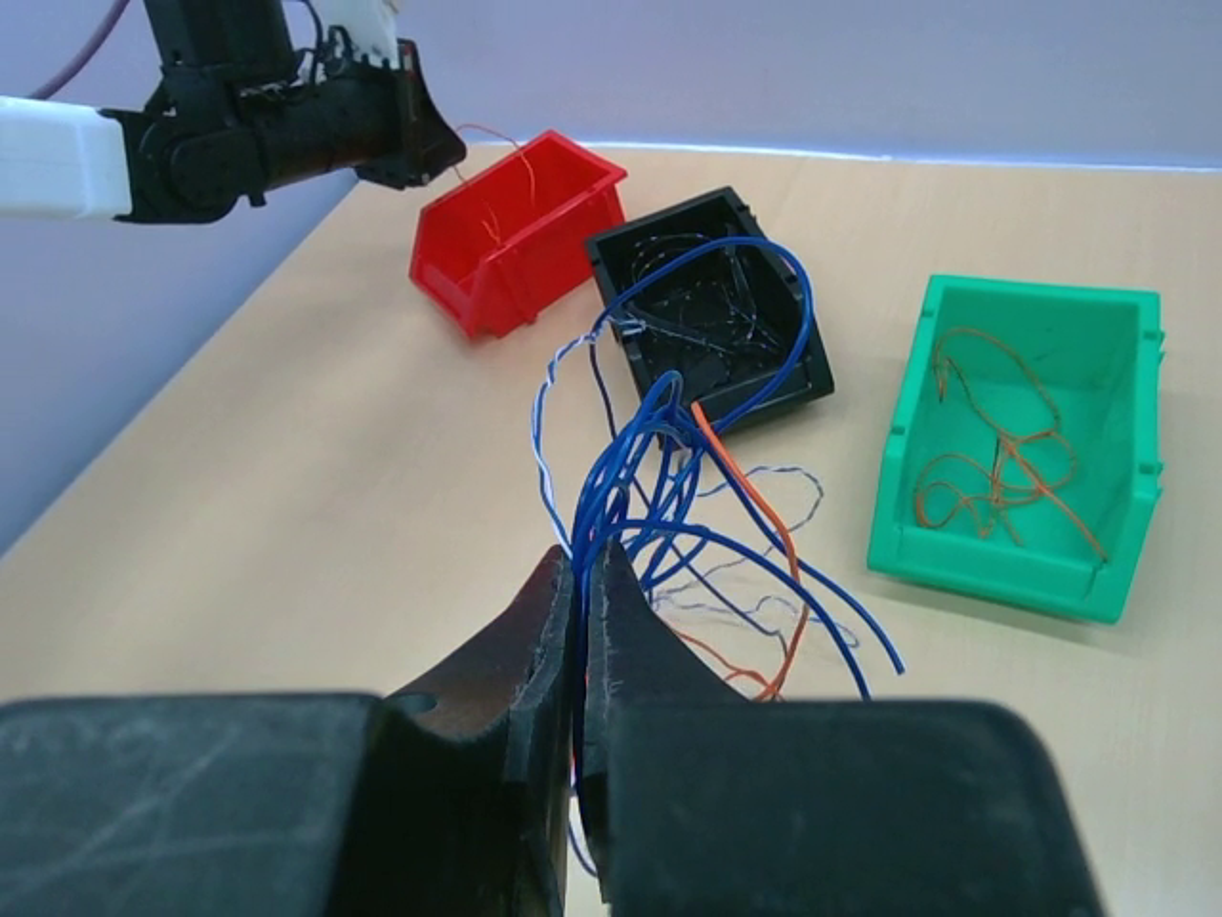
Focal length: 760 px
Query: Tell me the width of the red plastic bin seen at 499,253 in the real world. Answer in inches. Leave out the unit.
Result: 5.2
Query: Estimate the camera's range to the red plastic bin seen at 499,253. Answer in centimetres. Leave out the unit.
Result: 57.6
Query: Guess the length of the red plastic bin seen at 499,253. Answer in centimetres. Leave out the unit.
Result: 18.8
